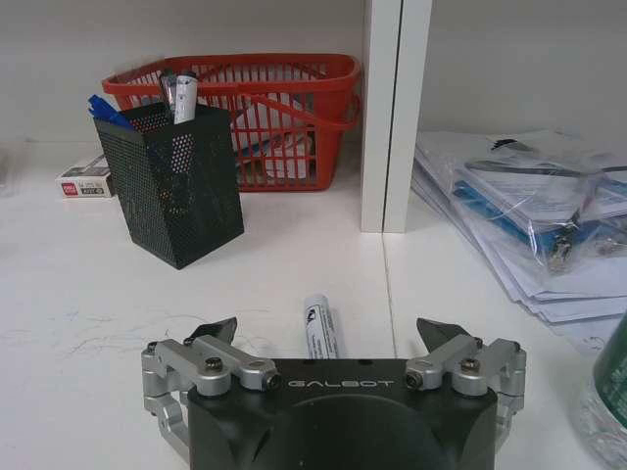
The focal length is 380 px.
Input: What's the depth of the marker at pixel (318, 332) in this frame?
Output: 8.8 in.
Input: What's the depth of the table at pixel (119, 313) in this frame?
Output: 10.4 in.
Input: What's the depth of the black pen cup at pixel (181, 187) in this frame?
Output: 11.1 in.
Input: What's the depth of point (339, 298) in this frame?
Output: 10.7 in.
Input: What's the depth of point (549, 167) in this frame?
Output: 12.7 in.
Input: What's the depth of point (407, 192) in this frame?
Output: 12.4 in.
